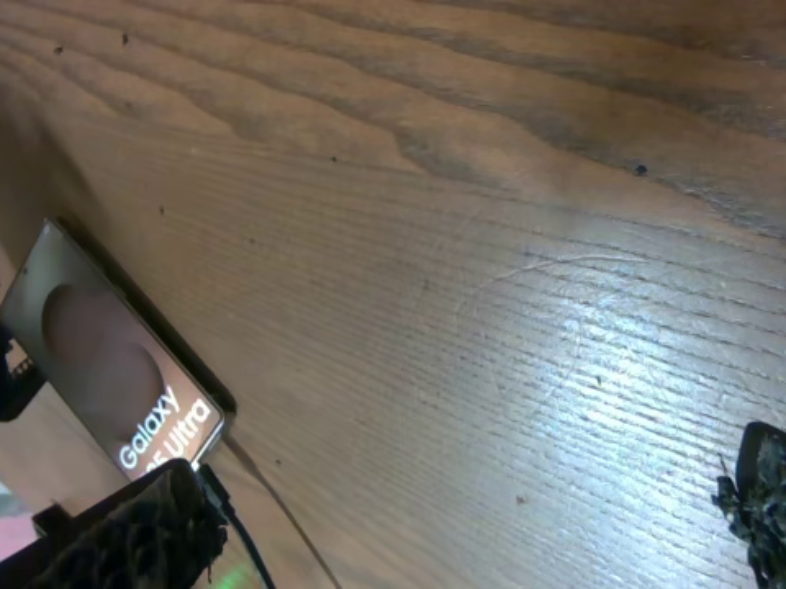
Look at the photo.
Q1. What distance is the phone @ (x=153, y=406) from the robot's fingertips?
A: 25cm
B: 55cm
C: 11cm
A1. A

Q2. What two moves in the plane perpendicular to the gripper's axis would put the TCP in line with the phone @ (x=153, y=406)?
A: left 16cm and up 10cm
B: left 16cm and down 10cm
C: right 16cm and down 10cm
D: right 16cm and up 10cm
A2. B

